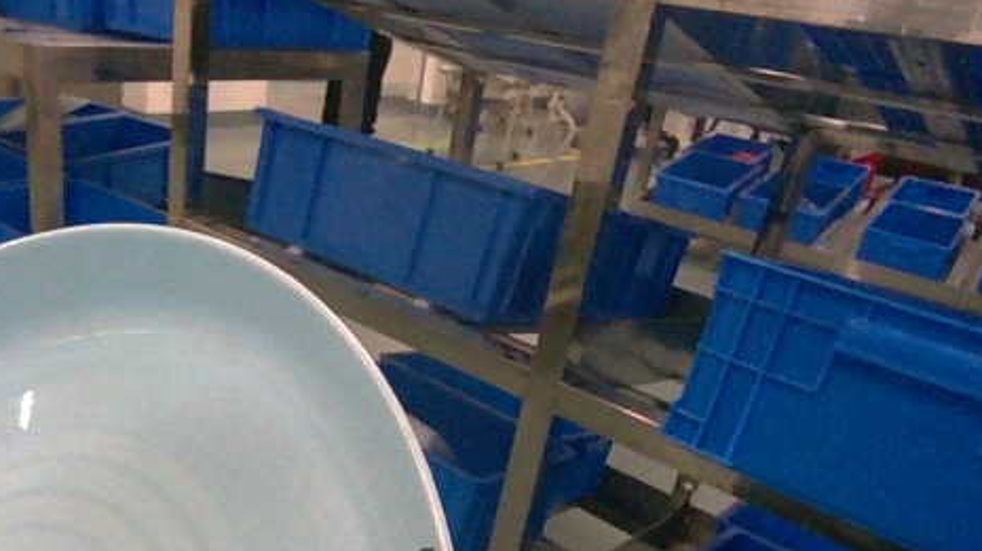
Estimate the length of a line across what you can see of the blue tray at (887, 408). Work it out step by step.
Actual size ≈ 17.3 cm
Endpoints: (847, 519), (926, 302)
Apparent size = √((926 - 847)² + (519 - 302)²) = 231 px
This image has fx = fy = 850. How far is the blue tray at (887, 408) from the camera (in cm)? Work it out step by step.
Depth = focal length · actual size / apparent size = 850 · 17.3 / 231 = 63.7 cm
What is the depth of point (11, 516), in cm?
15.9
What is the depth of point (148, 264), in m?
0.154
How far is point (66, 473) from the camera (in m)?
0.158
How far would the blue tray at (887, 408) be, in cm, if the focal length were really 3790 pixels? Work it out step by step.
Depth = focal length · actual size / apparent size = 3790 · 17.3 / 231 = 283.8 cm
